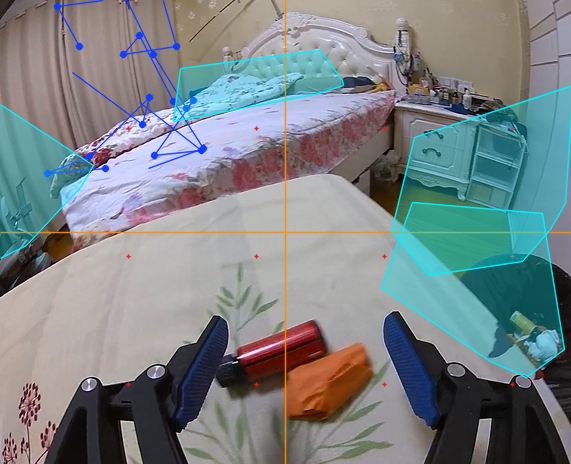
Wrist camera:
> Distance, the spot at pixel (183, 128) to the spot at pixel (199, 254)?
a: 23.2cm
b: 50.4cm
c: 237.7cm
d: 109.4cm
d
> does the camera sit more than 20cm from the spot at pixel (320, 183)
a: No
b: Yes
b
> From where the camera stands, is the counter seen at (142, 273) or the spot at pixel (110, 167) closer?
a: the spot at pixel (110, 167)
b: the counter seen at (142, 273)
b
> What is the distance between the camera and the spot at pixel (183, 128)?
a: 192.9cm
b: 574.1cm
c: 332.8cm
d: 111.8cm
d
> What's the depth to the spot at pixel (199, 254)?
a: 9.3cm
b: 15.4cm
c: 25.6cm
c
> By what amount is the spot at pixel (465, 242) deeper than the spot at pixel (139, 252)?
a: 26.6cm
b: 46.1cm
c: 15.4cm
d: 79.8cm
d
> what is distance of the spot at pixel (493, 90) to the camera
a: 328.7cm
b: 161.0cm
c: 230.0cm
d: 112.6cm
d
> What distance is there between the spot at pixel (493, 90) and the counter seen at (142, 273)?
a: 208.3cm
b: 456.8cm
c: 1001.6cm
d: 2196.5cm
a
